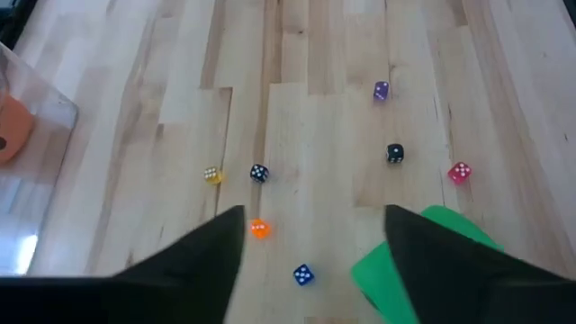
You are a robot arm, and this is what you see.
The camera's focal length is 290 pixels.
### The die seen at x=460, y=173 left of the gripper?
No.

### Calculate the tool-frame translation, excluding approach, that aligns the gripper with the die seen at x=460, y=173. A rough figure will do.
You'd move 13 centimeters right and 4 centimeters down.

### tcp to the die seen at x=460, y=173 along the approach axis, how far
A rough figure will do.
Still 13 centimeters.

